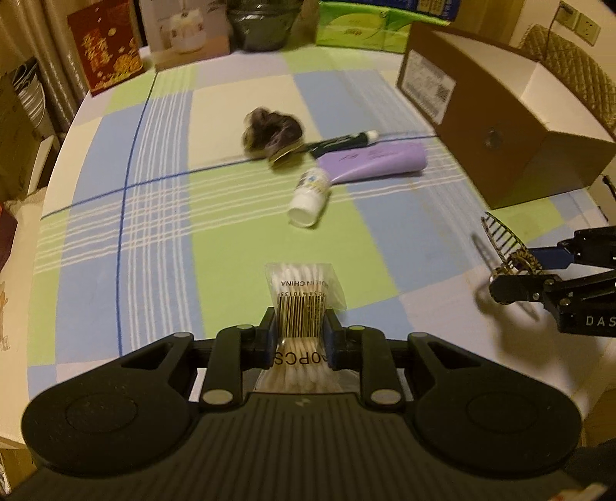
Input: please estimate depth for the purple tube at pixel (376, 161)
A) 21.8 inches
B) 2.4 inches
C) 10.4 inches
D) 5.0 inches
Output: C)
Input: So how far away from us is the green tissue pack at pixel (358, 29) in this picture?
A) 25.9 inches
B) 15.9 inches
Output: B)
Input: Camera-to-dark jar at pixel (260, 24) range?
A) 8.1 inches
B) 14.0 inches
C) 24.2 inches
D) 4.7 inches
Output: B)
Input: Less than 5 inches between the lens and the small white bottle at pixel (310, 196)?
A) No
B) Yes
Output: A)
